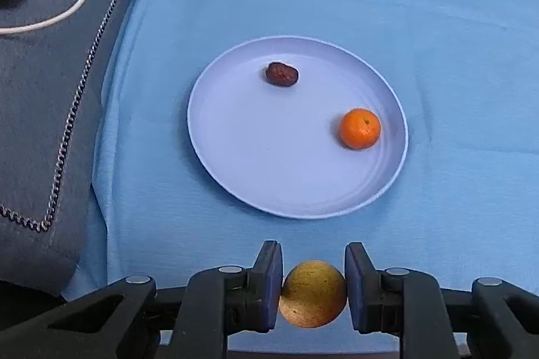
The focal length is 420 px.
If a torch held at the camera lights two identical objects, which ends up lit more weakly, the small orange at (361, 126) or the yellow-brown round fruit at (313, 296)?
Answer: the small orange
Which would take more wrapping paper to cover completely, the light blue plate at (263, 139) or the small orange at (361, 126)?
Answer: the light blue plate
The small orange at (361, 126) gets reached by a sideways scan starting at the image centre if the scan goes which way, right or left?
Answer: right
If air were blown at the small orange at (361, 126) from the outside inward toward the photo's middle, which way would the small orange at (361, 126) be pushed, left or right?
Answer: left
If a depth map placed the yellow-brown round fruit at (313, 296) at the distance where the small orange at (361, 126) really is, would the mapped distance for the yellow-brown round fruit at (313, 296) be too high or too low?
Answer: too high
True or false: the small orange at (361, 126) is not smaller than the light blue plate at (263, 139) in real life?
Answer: false
